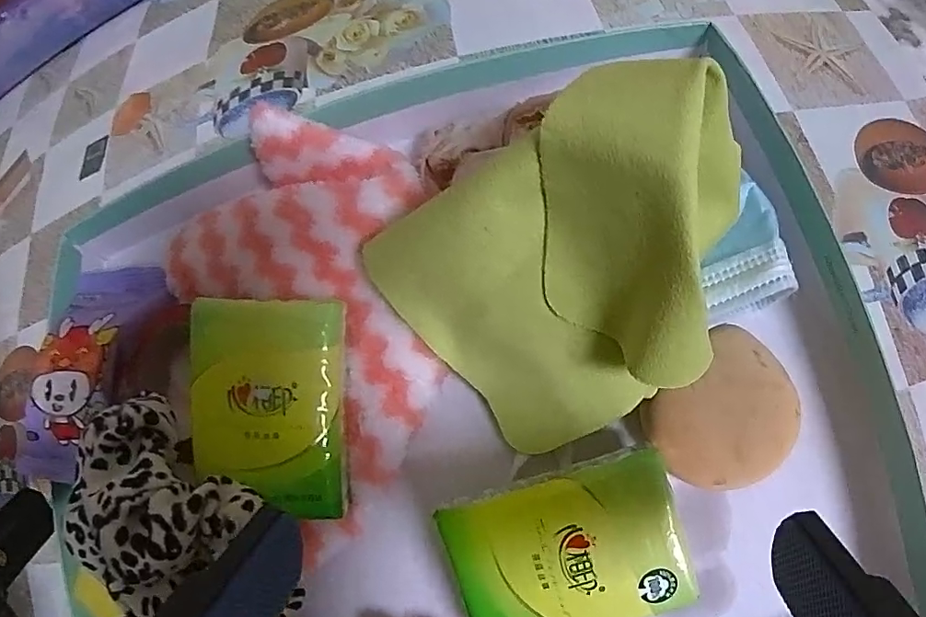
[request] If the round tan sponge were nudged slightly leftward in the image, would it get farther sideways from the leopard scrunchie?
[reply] No.
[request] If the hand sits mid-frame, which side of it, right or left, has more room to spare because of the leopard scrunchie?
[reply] Right.
